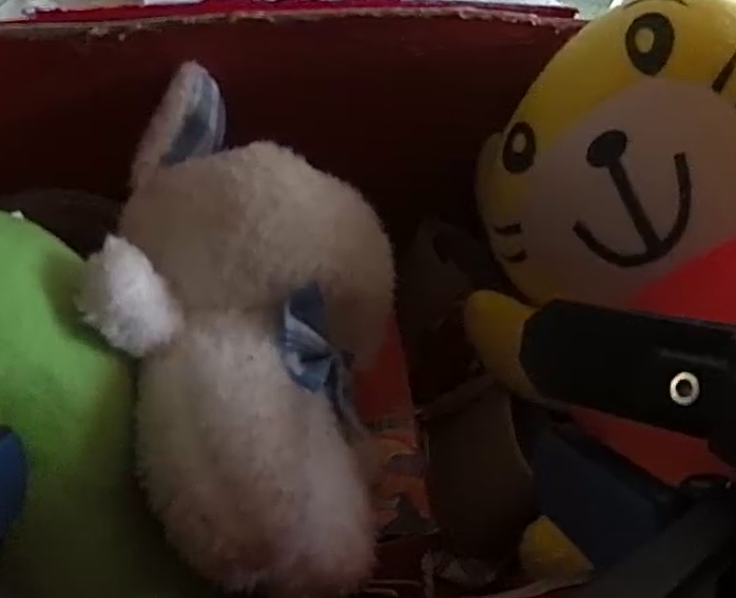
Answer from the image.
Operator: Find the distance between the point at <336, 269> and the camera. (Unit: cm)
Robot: 19.6
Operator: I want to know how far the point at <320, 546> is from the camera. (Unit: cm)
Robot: 16.7
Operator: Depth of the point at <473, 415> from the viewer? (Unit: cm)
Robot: 26.0
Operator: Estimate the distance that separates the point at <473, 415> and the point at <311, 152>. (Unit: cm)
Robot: 10.9
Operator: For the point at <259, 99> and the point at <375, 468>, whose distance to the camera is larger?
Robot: point at <259, 99>
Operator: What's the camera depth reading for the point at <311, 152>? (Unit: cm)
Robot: 27.9
